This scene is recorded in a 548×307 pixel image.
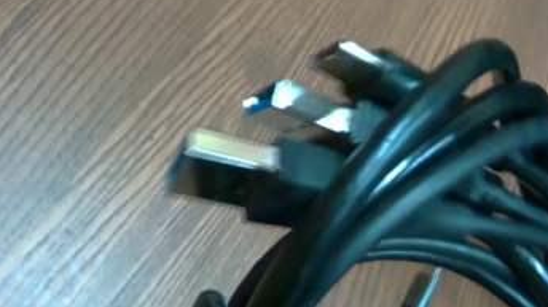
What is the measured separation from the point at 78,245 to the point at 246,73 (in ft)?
0.640

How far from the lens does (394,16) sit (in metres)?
0.532

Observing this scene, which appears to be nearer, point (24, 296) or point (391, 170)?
point (391, 170)

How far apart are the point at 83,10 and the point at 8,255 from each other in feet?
0.662

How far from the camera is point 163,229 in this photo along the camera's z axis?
0.367 m

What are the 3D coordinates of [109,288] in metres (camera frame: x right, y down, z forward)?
(-0.109, 0.089, 0.339)

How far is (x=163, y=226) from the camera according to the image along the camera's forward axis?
36.7 centimetres

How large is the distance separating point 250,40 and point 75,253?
232 mm

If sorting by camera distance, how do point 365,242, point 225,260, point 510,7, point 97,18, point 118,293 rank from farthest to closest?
point 510,7, point 97,18, point 225,260, point 118,293, point 365,242

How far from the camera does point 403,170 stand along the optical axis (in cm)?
8.4

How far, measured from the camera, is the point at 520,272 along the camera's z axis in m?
0.103

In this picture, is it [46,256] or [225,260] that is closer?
[46,256]

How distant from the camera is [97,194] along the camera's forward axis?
0.360 meters

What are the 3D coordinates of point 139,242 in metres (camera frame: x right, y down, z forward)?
(-0.094, 0.062, 0.358)

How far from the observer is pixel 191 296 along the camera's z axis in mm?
356

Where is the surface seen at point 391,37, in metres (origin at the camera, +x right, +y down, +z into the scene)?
(0.116, -0.116, 0.518)

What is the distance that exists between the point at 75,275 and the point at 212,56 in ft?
0.679

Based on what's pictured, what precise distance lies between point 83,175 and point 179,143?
0.244 ft

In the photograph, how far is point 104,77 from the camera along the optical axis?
39.5 cm

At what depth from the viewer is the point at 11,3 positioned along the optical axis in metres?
0.392

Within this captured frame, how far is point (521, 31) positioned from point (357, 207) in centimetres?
59.9

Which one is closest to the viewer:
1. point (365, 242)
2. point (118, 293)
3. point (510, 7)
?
point (365, 242)
